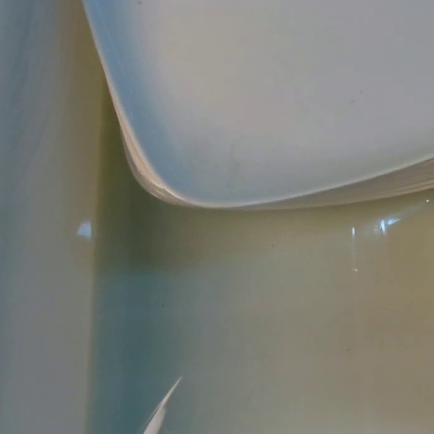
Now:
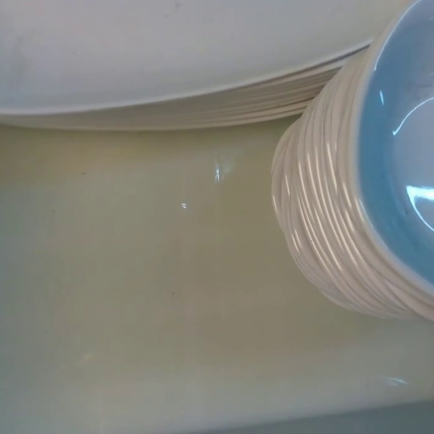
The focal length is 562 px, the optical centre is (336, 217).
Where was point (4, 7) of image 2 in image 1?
[220, 117]
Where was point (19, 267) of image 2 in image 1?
[223, 326]
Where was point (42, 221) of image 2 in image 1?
[240, 287]
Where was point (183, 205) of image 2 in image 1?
[354, 269]
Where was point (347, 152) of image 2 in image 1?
out of view
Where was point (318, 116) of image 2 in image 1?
out of view
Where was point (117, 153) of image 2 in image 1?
[298, 226]
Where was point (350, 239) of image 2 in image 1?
out of view
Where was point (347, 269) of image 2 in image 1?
out of view
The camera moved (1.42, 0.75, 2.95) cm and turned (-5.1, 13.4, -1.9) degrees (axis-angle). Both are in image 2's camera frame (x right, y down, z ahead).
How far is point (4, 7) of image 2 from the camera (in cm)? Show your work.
Same point in image 1: (220, 117)
Lens distortion: small
Without the rotation = (220, 117) rotated by (5.1, -13.4, 1.9) degrees = (74, 47)
Shift in x = 74 - 4 = 70 px
Pixels from centre = 74 - 336 = -262 px
Depth = (focal length * move right - pixels from centre * move ahead) / shift = (562 * 1.42 - (-262) * 2.95) / 70 = (798.04 - (-772.9)) / 70 = 1570.94 / 70 = 22.4 cm
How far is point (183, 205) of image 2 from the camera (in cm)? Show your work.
Same point in image 1: (354, 269)
Lens distortion: small
Without the rotation = (354, 269) rotated by (5.1, -13.4, 1.9) degrees = (220, 218)
Shift in x = 220 - 183 = 37 px
Pixels from centre = 220 - 336 = -116 px
Depth = (focal length * move right - pixels from centre * move ahead) / shift = (562 * 1.42 - (-116) * 2.95) / 37 = (798.04 - (-342.2)) / 37 = 1140.24 / 37 = 30.8 cm
